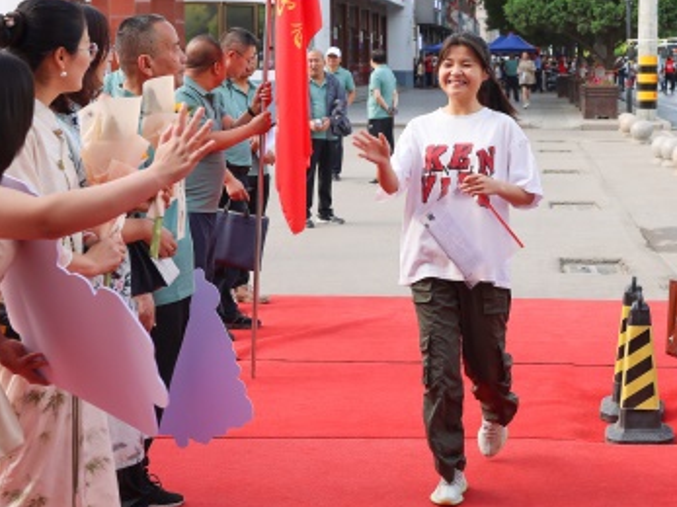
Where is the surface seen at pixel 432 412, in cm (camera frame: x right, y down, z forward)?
(37, 63, 526)

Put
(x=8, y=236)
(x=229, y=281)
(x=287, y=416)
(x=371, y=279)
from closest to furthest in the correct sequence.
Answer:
(x=8, y=236) < (x=287, y=416) < (x=229, y=281) < (x=371, y=279)

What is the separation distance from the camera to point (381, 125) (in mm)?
16209

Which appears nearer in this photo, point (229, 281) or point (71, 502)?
point (71, 502)

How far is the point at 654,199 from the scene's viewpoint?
15.6 meters

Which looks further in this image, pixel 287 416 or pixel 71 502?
pixel 287 416

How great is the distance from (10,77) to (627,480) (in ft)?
10.9

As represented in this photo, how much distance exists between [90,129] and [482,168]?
1752mm

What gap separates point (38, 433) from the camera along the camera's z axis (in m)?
3.82

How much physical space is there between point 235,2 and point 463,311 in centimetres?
2640

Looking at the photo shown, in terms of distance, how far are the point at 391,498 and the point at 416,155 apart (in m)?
1.39

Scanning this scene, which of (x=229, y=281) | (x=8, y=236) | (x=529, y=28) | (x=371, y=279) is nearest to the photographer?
(x=8, y=236)

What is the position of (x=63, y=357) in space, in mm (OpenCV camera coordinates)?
(-711, 269, 3493)

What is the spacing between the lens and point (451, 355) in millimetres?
5307

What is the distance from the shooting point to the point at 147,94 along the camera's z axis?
480 cm

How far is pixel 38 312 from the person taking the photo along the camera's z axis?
3462 mm

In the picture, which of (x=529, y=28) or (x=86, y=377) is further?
(x=529, y=28)

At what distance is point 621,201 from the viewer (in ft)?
50.9

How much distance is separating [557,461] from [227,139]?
2107 millimetres

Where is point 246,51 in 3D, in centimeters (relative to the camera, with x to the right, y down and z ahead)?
(-56, -123, 808)

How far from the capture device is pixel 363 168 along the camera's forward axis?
20227mm

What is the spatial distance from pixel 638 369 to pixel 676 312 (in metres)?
1.22

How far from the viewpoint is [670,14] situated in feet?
125
